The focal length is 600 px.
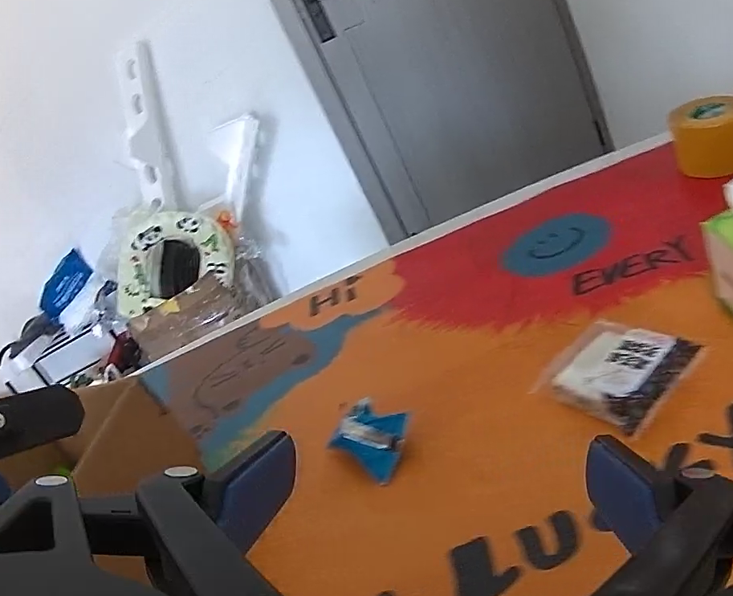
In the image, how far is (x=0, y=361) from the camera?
209.4 centimetres

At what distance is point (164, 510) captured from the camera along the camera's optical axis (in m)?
0.081

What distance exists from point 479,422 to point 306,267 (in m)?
1.819

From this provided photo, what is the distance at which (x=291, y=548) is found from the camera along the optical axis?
332 millimetres

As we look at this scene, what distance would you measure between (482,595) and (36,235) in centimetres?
226.0

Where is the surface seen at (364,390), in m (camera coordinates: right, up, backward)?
(-0.002, -0.067, -0.434)

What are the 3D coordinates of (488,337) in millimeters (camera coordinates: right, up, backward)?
(86, -28, -417)

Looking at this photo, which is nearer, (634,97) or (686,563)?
(686,563)

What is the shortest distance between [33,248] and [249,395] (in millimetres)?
1987

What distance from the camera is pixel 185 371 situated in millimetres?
608

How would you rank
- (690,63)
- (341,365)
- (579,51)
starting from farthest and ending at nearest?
(579,51)
(690,63)
(341,365)

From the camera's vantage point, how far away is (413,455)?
35.4 centimetres

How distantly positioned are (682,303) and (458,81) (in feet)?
5.499

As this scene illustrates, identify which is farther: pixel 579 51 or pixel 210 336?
pixel 579 51

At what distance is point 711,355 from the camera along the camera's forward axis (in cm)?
29.9

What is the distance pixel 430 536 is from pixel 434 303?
229mm

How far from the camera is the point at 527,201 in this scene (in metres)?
0.571

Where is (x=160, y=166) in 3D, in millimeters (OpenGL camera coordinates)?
(-687, 427, -1868)

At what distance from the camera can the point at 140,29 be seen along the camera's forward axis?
1737mm

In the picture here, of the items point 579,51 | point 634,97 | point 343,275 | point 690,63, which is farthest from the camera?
point 579,51

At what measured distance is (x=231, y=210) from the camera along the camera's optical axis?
188.6cm

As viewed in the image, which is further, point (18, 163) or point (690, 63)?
point (18, 163)

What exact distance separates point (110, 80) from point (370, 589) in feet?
6.447
